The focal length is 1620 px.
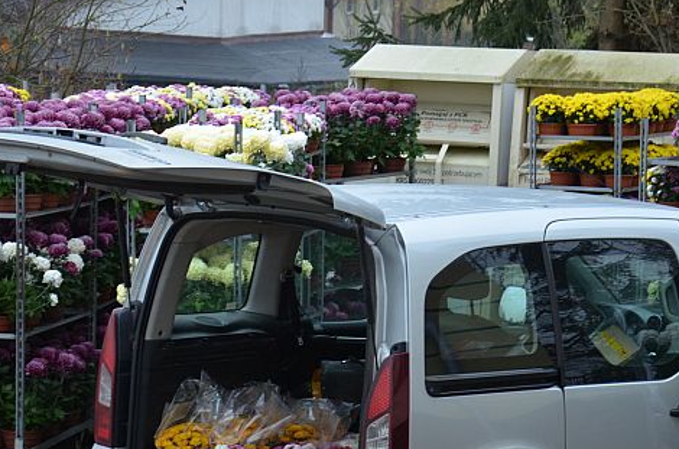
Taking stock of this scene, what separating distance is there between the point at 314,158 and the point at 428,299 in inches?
258

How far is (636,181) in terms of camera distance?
14458 millimetres

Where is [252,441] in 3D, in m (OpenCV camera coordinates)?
(-0.35, 0.87, 6.49)

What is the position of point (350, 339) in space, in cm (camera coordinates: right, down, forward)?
(5, 53, 743)

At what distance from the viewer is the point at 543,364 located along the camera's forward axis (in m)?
6.22

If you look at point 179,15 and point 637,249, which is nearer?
point 637,249

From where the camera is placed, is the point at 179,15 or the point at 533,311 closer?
the point at 533,311

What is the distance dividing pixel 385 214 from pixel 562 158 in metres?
8.90

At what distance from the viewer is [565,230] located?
642 centimetres

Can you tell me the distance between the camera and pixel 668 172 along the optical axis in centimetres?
1304

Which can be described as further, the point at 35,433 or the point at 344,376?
the point at 35,433

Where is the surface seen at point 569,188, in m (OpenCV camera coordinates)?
(2.10, -0.33, 14.71)

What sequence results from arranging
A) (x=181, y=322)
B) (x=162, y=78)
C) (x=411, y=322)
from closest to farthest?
1. (x=411, y=322)
2. (x=181, y=322)
3. (x=162, y=78)

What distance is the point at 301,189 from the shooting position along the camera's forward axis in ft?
18.7

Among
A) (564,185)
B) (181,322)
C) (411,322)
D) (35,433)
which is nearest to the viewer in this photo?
(411,322)

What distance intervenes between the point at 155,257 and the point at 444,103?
11.7m

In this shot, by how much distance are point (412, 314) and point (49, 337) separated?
500 cm

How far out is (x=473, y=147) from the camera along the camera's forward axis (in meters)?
18.2

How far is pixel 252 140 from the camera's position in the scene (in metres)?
9.87

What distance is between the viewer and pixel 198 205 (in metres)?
6.76

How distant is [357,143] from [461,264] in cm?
675

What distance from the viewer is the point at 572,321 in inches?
250

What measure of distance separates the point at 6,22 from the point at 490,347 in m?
13.9
